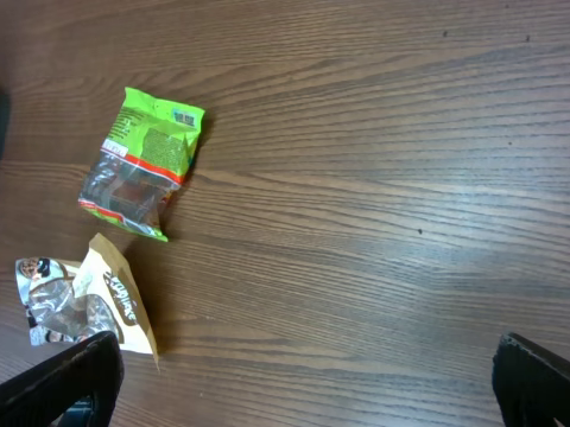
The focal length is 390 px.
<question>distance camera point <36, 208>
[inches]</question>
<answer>I'd say 22.5 inches.</answer>
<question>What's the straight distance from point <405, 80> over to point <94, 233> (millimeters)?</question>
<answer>They're about 424 millimeters apart.</answer>
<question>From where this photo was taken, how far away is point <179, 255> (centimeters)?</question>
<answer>The camera is 45.2 centimeters from point <179, 255>.</answer>
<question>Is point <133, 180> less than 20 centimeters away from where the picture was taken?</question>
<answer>no</answer>
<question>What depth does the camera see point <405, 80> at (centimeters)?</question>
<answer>That's 35.3 centimeters.</answer>
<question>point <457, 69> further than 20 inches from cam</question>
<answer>no</answer>
